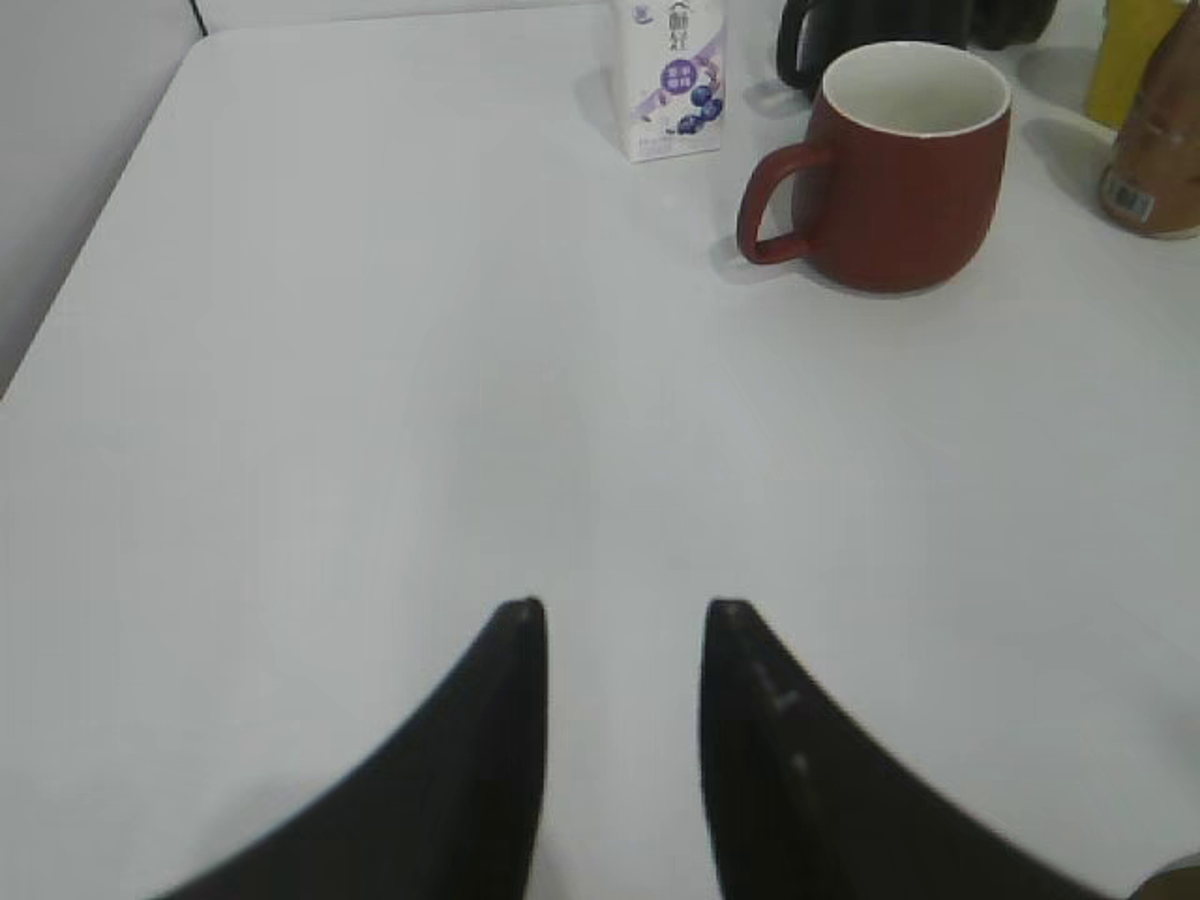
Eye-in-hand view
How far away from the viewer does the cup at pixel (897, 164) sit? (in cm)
37.6 centimetres
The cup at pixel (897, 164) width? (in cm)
8.7 centimetres
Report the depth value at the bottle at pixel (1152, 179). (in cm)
42.4 centimetres
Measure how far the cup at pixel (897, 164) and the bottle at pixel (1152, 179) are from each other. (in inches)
5.5 inches
